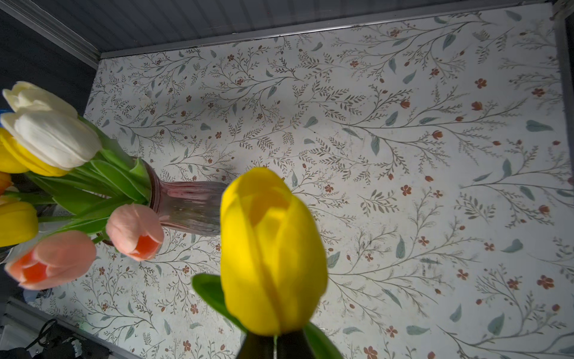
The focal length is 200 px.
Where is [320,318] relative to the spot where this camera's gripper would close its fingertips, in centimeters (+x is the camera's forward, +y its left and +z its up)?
(24.4, -7.1, -17.4)

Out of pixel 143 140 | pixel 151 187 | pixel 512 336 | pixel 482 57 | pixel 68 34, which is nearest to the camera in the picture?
pixel 151 187

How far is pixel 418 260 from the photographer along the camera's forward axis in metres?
0.32

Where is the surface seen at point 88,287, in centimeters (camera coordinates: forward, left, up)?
(49.6, 46.7, -25.8)

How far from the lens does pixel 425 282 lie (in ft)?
1.02

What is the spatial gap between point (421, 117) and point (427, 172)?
90mm

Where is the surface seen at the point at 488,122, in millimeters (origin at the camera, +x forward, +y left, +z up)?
(315, -330, 78)

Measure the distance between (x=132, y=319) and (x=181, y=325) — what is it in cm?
13.0

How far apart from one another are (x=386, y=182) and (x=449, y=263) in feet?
0.47

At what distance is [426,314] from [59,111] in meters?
0.47

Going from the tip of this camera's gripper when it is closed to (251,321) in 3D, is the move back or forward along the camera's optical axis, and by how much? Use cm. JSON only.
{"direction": "back", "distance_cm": 3.1}

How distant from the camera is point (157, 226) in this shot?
0.519 feet

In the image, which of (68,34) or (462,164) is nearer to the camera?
(462,164)

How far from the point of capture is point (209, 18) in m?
0.49

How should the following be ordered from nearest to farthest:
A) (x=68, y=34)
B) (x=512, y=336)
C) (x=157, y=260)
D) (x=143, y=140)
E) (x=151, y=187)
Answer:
1. (x=151, y=187)
2. (x=512, y=336)
3. (x=157, y=260)
4. (x=143, y=140)
5. (x=68, y=34)

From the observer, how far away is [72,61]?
0.64m

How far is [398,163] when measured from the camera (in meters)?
0.34

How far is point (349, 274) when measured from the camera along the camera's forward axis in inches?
13.36

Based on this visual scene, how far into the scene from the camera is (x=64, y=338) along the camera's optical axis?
1.569 feet

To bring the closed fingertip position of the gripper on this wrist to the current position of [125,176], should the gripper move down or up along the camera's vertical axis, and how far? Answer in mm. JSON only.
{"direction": "up", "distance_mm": 50}

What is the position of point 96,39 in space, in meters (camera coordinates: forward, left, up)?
(0.612, 0.555, 0.389)

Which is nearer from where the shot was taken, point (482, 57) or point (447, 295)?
point (447, 295)

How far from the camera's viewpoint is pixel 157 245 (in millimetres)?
152

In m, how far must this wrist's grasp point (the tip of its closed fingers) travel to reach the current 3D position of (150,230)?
0.11

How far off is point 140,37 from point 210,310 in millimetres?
699

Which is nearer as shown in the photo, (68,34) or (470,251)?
(470,251)

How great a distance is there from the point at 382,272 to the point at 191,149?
0.46m
